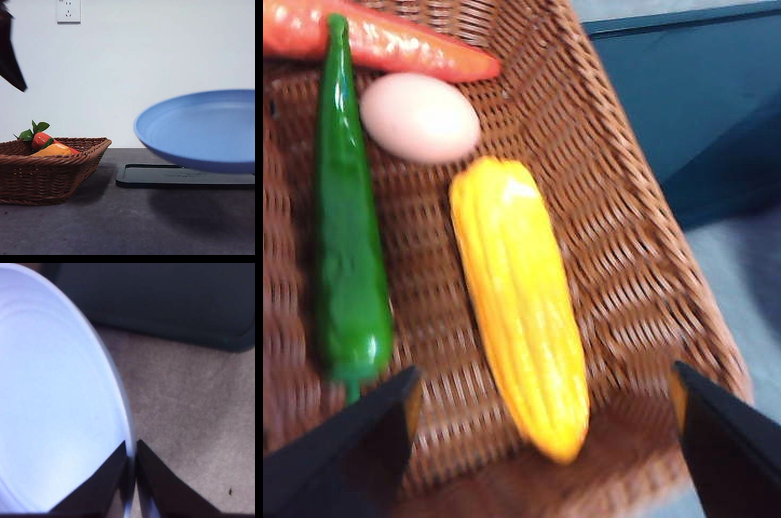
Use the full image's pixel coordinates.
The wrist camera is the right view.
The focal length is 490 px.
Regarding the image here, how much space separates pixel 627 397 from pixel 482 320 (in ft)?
0.29

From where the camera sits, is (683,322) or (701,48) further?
(701,48)

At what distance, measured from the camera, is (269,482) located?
0.249 ft

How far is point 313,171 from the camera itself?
0.799 feet

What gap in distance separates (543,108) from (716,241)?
0.14 meters

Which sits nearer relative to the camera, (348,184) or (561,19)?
(348,184)

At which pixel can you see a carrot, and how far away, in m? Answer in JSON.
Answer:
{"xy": [399, 43], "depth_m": 0.258}

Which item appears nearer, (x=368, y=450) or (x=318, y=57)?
(x=368, y=450)

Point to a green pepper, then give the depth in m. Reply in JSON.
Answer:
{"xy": [348, 237], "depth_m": 0.227}

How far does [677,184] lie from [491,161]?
0.15m

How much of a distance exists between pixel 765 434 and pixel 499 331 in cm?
14.2

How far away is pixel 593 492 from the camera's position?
18.9 cm

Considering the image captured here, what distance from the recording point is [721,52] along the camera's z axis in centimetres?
37.8

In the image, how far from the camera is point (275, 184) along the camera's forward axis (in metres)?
0.24

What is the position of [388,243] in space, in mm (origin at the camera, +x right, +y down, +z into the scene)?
(-69, -8, 258)

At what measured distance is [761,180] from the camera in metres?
0.34

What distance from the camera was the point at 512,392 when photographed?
213 millimetres

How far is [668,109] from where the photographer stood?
0.34 meters

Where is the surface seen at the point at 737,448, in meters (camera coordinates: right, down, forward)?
(0.038, 0.033, 0.085)

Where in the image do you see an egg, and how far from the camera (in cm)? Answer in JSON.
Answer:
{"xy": [420, 118], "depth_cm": 24.5}
